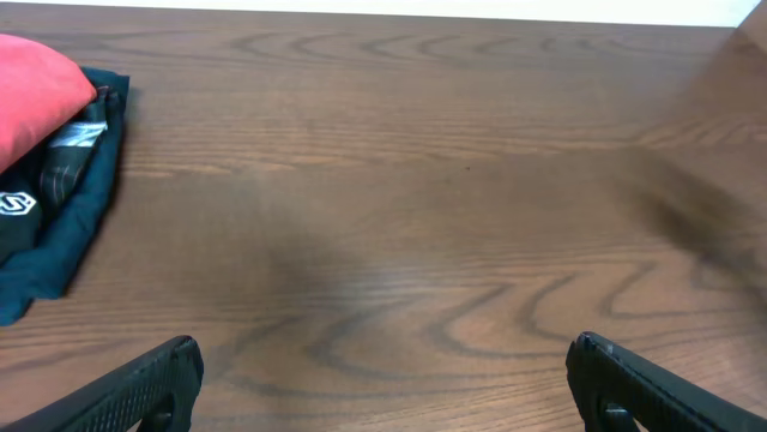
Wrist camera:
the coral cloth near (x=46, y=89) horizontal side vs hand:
left
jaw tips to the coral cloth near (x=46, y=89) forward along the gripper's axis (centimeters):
27.3
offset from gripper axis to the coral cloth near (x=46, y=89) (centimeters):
left 29.3, up 2.4
